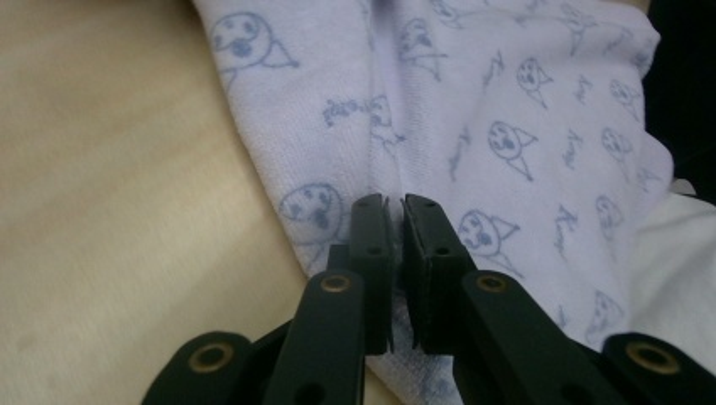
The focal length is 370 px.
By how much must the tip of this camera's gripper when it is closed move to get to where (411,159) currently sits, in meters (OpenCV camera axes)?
(0.010, -0.023, 0.020)

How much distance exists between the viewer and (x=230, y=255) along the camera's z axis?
10.3 centimetres

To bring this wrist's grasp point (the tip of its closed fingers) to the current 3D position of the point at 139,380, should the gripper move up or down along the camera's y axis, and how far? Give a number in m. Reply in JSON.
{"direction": "down", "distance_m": 0.033}

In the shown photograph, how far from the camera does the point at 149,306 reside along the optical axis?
89mm

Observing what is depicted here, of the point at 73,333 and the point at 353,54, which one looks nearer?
the point at 73,333

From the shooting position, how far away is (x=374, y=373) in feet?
0.318

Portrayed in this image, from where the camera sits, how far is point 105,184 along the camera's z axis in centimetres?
9.6

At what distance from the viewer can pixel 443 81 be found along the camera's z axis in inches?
6.31

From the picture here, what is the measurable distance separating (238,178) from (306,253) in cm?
2.7

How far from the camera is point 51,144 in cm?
9.5

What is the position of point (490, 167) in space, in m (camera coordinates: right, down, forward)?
(0.057, -0.015, 0.158)

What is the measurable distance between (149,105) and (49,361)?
7.2 centimetres

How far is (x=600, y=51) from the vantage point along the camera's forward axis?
9.04 inches

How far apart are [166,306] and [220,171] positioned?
0.037m

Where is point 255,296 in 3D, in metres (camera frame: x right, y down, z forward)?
(-0.029, 0.026, 0.102)

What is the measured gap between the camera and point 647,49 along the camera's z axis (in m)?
0.251

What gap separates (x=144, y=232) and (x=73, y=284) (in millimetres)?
19

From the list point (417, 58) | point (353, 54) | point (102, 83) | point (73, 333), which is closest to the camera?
point (73, 333)

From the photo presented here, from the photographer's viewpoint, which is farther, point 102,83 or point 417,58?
point 417,58

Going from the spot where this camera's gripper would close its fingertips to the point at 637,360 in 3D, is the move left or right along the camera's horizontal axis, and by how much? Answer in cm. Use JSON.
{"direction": "right", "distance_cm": 3.2}

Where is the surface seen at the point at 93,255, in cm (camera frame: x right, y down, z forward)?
(-6.4, 1.3, 8.9)

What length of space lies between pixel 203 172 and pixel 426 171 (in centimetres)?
7.5

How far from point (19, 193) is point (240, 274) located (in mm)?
56

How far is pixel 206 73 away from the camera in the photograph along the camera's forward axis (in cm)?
10.8

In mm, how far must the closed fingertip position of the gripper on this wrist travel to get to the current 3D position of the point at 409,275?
27

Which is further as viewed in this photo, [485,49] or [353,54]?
[485,49]

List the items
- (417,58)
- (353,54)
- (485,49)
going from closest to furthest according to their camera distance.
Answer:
(353,54), (417,58), (485,49)
